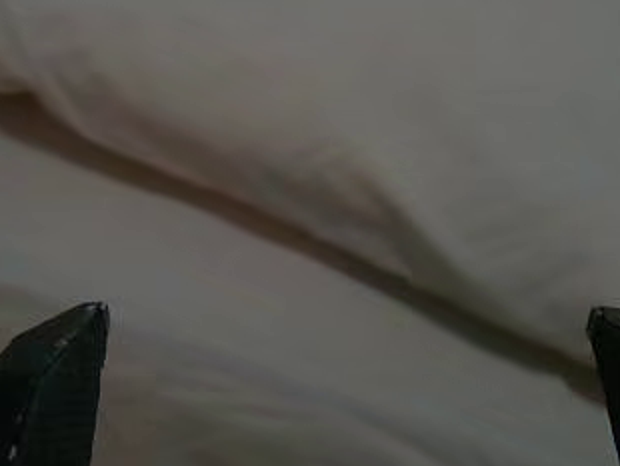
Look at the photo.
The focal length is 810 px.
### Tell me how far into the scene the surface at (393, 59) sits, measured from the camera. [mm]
Depth: 378 mm.

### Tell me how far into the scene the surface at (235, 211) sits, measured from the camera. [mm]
Depth: 408 mm.

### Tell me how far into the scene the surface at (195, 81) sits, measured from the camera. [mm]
Depth: 366 mm.

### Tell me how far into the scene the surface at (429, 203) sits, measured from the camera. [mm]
Depth: 354 mm.

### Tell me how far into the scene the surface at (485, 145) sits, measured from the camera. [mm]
Depth: 364 mm.

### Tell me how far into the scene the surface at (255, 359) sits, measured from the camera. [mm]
Depth: 371 mm.

